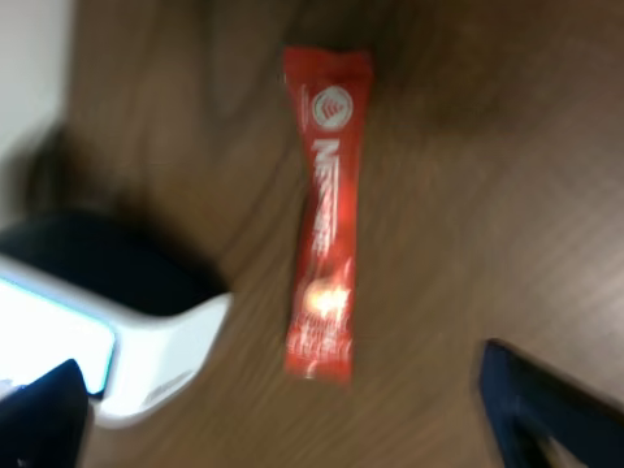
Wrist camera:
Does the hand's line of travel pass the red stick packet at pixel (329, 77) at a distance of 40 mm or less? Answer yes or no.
no
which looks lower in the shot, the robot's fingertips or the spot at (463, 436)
the spot at (463, 436)
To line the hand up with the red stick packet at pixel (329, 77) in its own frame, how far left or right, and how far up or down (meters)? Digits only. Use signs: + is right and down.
[0.021, -0.058]
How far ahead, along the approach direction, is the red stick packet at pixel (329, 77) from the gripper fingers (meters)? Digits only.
0.099
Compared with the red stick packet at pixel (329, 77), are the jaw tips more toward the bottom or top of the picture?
bottom
